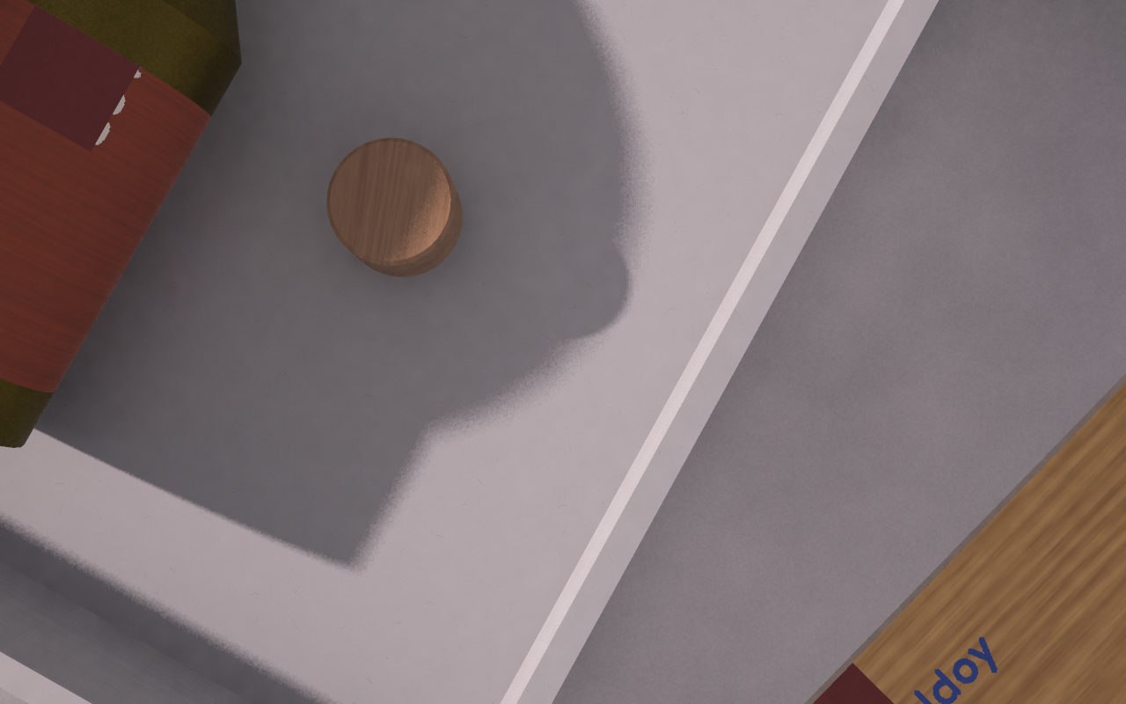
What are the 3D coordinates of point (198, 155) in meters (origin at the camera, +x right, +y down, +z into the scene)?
(-0.095, -0.051, 0.429)

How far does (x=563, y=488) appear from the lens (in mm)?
424

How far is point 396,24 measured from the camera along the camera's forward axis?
1.412ft

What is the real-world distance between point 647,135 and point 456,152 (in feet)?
0.164

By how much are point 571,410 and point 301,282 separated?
77 millimetres

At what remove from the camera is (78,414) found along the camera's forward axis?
425 mm

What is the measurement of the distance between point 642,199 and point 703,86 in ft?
0.110

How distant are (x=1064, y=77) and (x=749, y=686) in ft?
0.586

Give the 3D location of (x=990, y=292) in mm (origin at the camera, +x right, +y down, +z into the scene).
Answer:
(111, -15, 429)

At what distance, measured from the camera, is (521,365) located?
1.396 feet

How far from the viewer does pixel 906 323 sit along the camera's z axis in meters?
0.429

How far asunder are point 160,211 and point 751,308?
165mm

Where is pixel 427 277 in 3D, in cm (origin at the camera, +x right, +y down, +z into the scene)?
(-3.5, -1.9, 42.7)

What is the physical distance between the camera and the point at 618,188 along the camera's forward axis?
0.428m

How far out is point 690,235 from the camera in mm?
427

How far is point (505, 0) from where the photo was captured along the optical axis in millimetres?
431

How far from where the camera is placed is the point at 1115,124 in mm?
431

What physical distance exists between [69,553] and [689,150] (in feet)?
0.624
